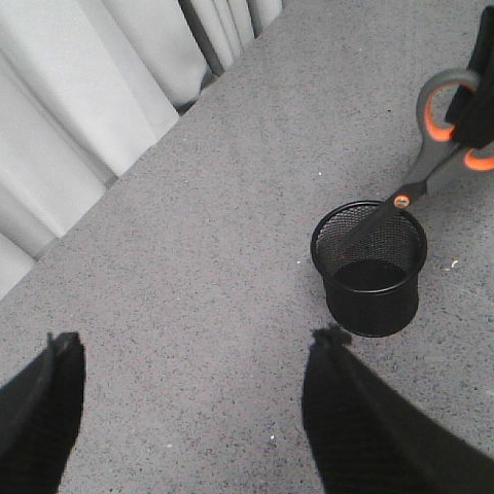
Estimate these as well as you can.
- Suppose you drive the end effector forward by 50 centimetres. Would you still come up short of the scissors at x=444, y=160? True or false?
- False.
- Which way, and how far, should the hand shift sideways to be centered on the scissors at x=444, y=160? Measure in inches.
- 6.9 inches right.
